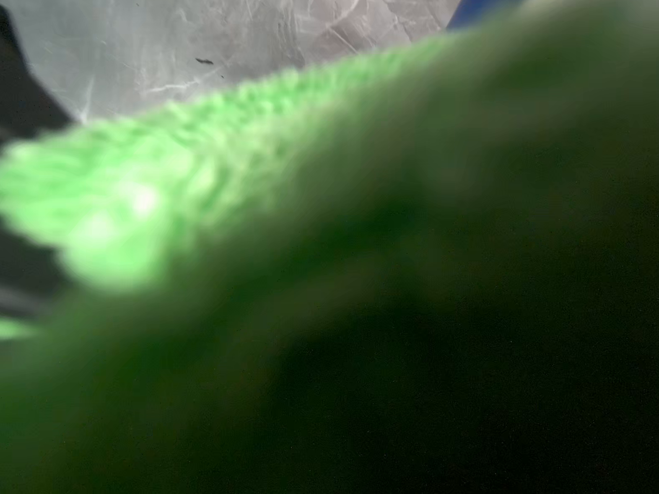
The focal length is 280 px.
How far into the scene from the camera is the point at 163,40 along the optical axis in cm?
24.8

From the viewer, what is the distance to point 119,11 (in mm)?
248

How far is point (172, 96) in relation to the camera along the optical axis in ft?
0.816

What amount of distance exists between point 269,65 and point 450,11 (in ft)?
0.549

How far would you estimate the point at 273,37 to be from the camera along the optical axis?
249mm

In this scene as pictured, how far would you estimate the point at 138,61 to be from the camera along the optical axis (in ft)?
0.816

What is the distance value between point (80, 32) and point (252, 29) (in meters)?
0.162

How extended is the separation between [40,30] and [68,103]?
71 mm

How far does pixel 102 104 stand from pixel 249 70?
13.9 centimetres

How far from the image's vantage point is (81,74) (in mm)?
249

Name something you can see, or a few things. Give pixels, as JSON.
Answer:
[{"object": "cloth", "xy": [166, 167]}]

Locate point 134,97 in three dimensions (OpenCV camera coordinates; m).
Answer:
(-0.179, -0.128, 0.249)

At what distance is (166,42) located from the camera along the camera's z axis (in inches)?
9.78

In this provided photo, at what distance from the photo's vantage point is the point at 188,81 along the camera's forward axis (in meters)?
0.249

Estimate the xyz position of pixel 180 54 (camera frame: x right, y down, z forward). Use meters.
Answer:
(-0.137, -0.165, 0.248)
